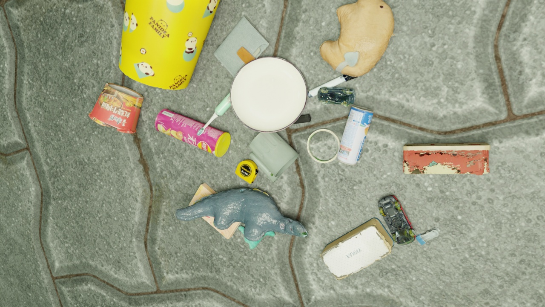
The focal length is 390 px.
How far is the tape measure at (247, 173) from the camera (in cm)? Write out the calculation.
Edge pixels: (238, 164), (256, 176)
Physical span ≈ 6.0 cm
Apparent span = √((256 - 238)² + (176 - 164)²) = 22 px
Distance from the camera = focal length × physical span / apparent span = 390 × 6.0 / 22 = 106.4 cm
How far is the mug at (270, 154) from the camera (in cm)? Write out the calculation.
Edge pixels: (254, 137), (286, 169)
Physical span ≈ 11.7 cm
Apparent span = √((286 - 254)² + (169 - 137)²) = 45 px
Distance from the camera = focal length × physical span / apparent span = 390 × 11.7 / 45 = 101.4 cm
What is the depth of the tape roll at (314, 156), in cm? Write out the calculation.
Edge pixels: (323, 128), (323, 163)
Physical span ≈ 8.7 cm
Apparent span = 163 - 128 = 35 px
Distance from the camera = focal length × physical span / apparent span = 390 × 8.7 / 35 = 96.9 cm
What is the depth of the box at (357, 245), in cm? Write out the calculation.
Edge pixels: (327, 267), (387, 232)
Physical span ≈ 17.1 cm
Apparent span = √((387 - 327)² + (267 - 232)²) = 69 px
Distance from the camera = focal length × physical span / apparent span = 390 × 17.1 / 69 = 96.7 cm
